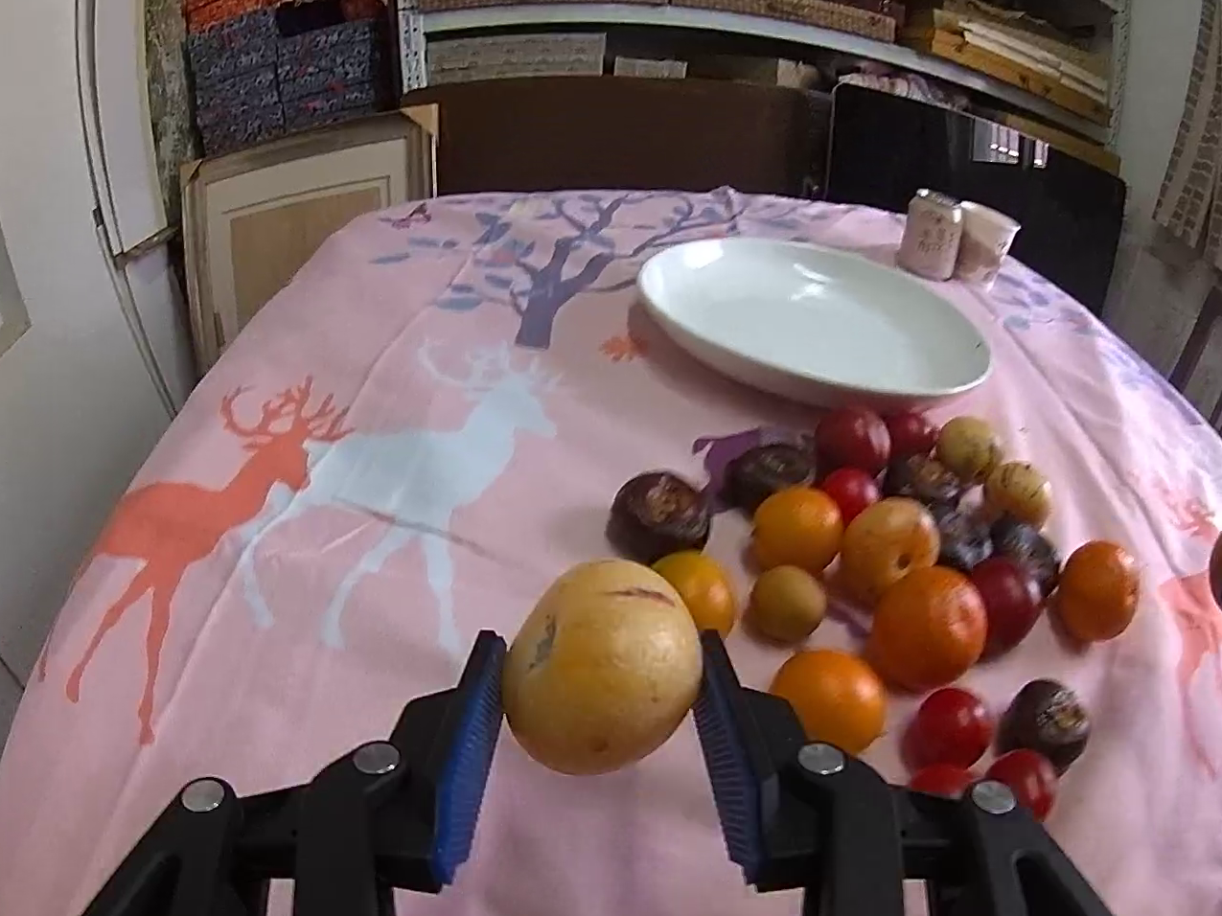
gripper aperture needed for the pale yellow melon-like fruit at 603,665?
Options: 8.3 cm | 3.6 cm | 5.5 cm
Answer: 3.6 cm
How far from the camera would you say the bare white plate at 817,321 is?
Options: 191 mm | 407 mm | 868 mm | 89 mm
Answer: 407 mm
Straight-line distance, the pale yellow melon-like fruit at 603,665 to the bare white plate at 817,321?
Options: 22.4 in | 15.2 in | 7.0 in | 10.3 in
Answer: 15.2 in
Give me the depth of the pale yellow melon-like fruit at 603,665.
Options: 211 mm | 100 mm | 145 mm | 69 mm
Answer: 100 mm
